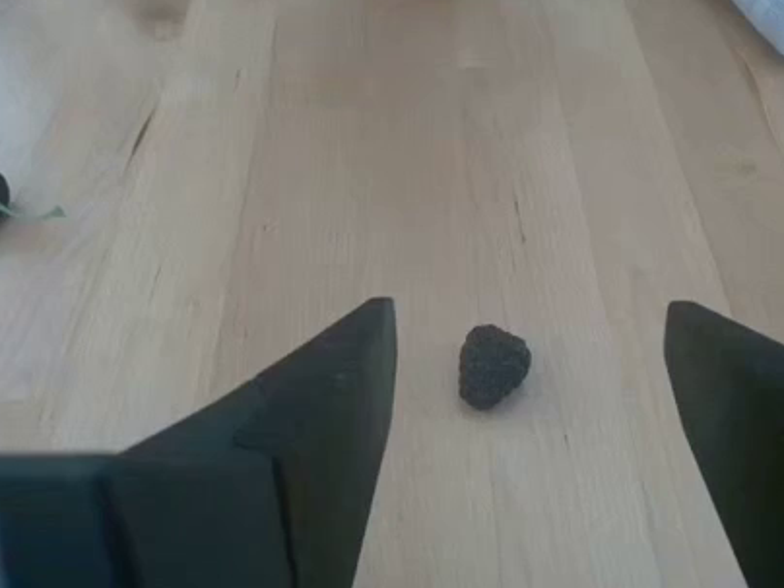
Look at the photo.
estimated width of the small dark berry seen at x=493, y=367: 2.2 cm
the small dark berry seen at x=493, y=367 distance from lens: 20.8 cm
